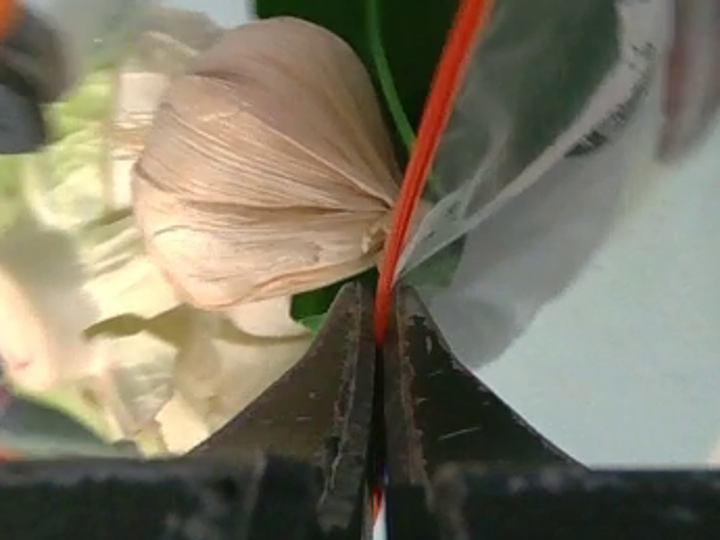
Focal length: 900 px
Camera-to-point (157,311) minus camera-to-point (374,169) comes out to 0.030 metres.
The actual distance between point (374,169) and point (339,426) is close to 0.067 metres.
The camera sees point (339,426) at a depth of 0.088 metres.
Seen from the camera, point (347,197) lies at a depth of 0.146 metres.
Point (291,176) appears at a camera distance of 0.146 metres.
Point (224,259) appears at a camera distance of 0.152 metres.
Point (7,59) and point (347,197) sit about 0.060 metres from each other.
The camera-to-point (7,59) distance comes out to 0.145 metres.
